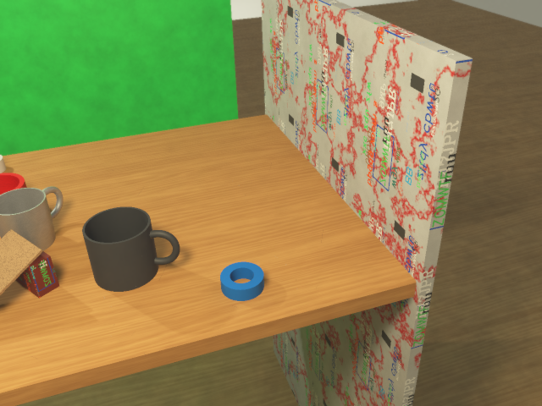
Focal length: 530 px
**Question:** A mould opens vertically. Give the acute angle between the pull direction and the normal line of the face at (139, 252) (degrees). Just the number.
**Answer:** 90

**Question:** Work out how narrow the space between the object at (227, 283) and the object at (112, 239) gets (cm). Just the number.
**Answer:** 6.4

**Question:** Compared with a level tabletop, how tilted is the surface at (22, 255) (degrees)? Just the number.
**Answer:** 23

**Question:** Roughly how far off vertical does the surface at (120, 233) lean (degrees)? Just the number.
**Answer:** 0

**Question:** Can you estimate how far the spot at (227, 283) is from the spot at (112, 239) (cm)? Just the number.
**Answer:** 19.2

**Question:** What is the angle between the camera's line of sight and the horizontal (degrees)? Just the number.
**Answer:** 32

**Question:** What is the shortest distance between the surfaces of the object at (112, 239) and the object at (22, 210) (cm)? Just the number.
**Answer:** 9.7

